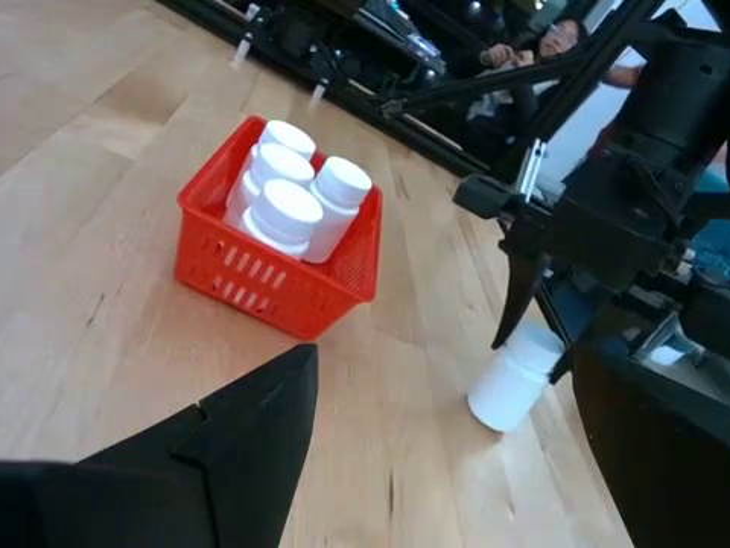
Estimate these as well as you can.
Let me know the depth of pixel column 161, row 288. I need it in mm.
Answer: 283 mm
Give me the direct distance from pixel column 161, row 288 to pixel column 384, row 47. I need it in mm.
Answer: 912 mm
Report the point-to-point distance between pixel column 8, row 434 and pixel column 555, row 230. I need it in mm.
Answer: 256 mm
